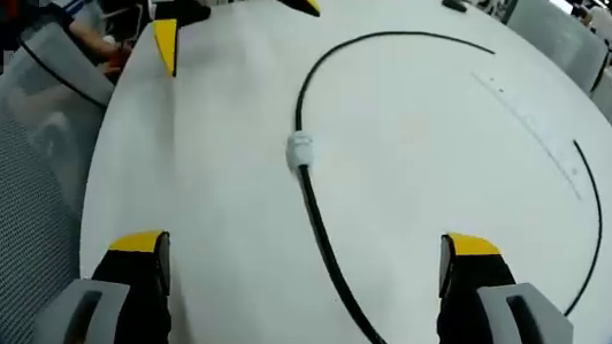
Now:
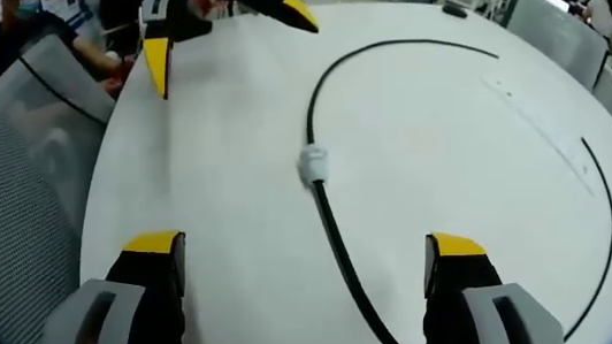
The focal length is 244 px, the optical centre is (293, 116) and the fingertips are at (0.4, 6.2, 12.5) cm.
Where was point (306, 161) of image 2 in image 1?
[292, 147]
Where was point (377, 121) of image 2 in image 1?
[366, 110]
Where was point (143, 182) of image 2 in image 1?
[143, 165]
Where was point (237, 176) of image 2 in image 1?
[230, 160]
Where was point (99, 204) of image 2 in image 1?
[98, 191]
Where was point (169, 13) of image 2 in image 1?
out of view
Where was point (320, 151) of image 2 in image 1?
[306, 137]
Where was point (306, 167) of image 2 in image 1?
[292, 153]
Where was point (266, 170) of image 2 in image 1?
[258, 158]
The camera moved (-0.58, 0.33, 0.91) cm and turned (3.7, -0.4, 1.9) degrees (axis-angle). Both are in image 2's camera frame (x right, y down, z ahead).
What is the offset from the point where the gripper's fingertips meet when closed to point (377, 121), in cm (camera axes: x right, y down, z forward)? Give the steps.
In image 1: (366, 110)
Lens distortion: small
Without the rotation = (366, 110) rotated by (-3.7, 0.4, -1.9) degrees = (368, 123)
Disparity in x = 368 - 377 = -9 px, too small to triangulate
Depth by eye: about 25.1 cm
Right of the camera: about 9.1 cm
Down from the camera: about 0.5 cm
Offset = (right, down, depth) - fingertips = (9.1, 0.5, 25.1) - (0.4, 6.2, 12.5) = (8.7, -5.7, 12.6) cm
Is that point where the fingertips would close? no
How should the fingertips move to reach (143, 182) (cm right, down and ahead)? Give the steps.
In image 1: (143, 165)
Lens distortion: too large to triangulate
Depth by eye: about 19.5 cm
Right of the camera: about -14.3 cm
Down from the camera: about 6.3 cm
Offset = (right, down, depth) - fingertips = (-14.3, 6.3, 19.5) - (0.4, 6.2, 12.5) = (-14.7, 0.1, 7.0) cm
Is that point where the fingertips would close? no
